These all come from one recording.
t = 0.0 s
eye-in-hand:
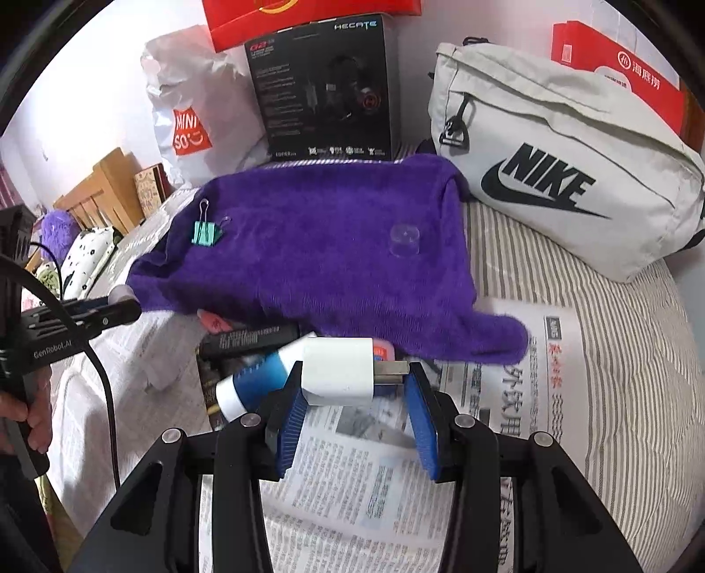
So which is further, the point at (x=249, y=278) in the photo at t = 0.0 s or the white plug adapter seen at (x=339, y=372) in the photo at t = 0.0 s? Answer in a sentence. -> The farther one is the point at (x=249, y=278) in the photo at t = 0.0 s.
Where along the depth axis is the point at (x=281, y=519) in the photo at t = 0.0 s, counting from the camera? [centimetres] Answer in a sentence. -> That's 11.8 centimeters.
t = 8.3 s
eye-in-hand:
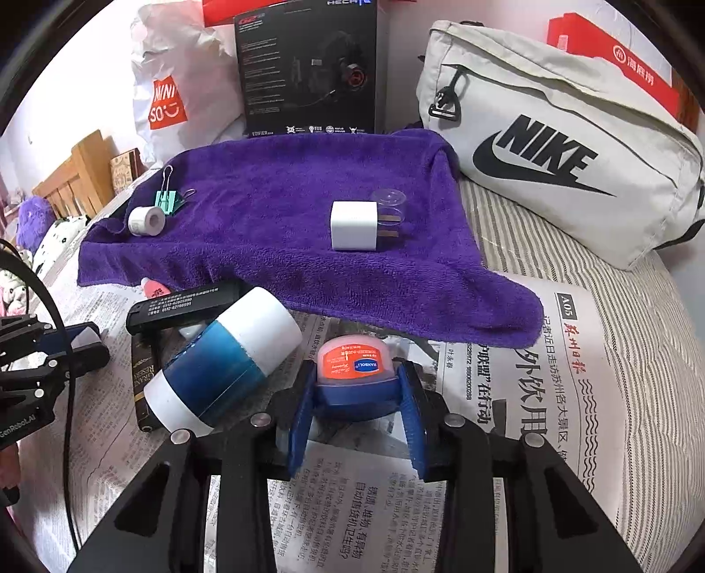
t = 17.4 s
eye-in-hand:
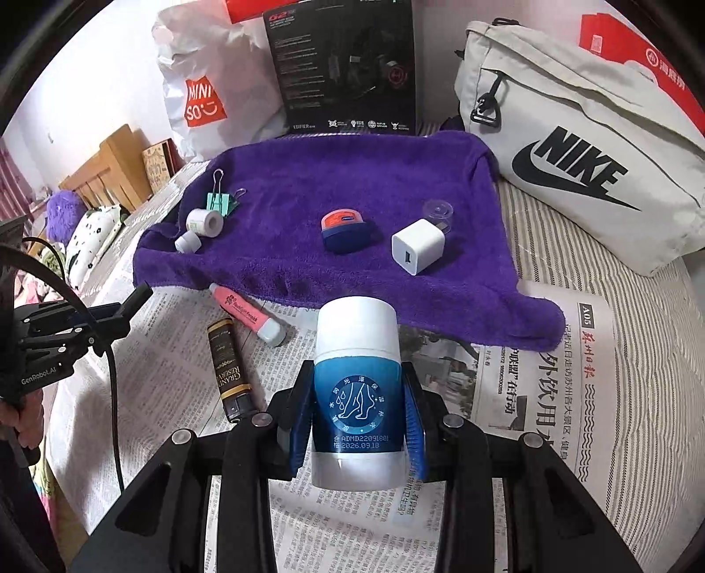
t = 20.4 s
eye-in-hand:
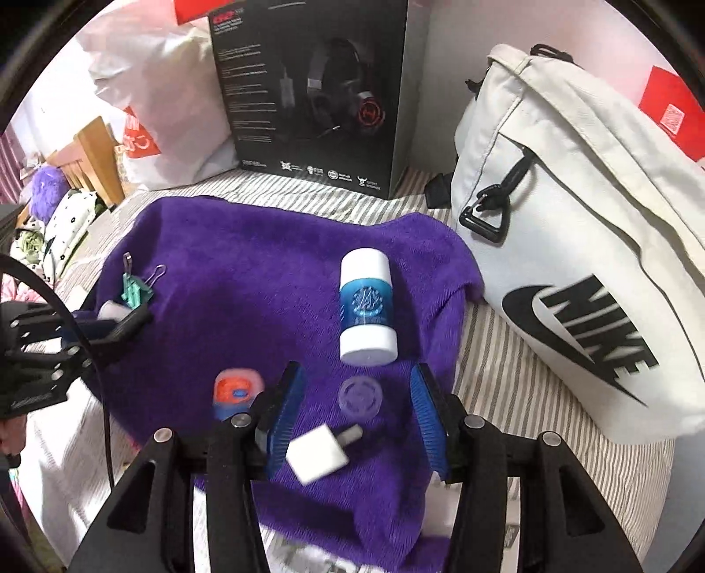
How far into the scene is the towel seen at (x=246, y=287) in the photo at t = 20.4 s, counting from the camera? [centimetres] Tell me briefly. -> Roughly 21.4 centimeters from the viewpoint.
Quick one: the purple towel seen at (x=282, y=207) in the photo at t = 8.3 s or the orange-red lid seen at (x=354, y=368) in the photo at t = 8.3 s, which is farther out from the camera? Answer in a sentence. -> The purple towel is further.
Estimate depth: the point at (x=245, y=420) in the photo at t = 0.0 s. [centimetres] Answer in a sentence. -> It's about 7.3 centimeters away.
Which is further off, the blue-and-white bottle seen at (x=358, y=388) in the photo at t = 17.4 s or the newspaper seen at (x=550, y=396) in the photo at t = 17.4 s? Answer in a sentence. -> The newspaper is farther.
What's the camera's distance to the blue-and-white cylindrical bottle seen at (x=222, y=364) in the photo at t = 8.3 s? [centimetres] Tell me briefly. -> 9.8 centimeters, roughly.
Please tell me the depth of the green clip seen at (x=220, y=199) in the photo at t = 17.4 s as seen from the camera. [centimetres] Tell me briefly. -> Maybe 26.0 centimeters.
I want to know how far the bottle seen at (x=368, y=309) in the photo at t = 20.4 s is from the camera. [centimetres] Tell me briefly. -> 16.5 centimeters.
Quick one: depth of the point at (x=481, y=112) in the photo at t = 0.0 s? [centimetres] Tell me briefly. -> Roughly 21.0 centimeters from the viewpoint.
